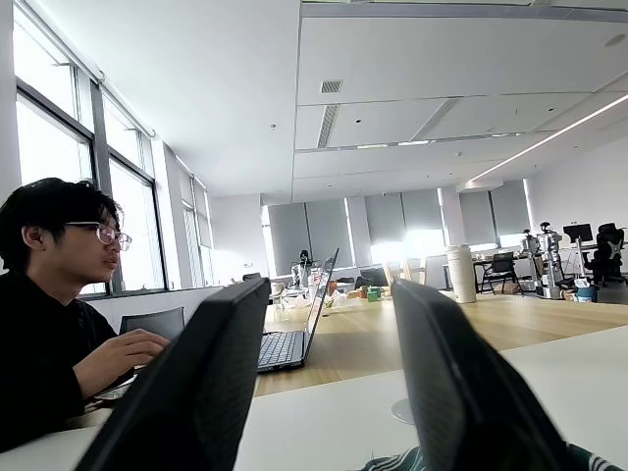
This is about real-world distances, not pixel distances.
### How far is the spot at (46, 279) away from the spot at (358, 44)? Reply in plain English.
Between the spot at (46, 279) and the spot at (358, 44), the distance is 220.7 centimeters.

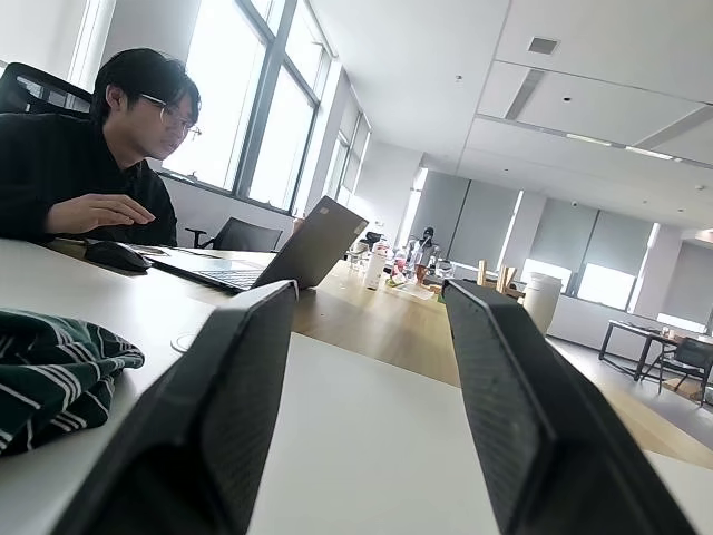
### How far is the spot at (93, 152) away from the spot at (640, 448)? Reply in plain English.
Between the spot at (93, 152) and the spot at (640, 448), the distance is 108.8 centimeters.

